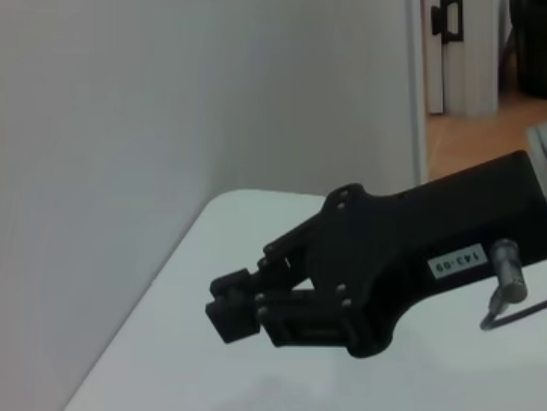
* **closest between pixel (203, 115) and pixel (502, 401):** Pixel (502, 401)
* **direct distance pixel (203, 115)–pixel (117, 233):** 15 centimetres
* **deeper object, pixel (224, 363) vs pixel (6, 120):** Pixel (224, 363)
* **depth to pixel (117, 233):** 62 centimetres
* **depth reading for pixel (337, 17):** 105 centimetres
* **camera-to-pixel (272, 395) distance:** 55 centimetres
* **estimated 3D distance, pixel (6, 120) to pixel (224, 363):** 20 centimetres
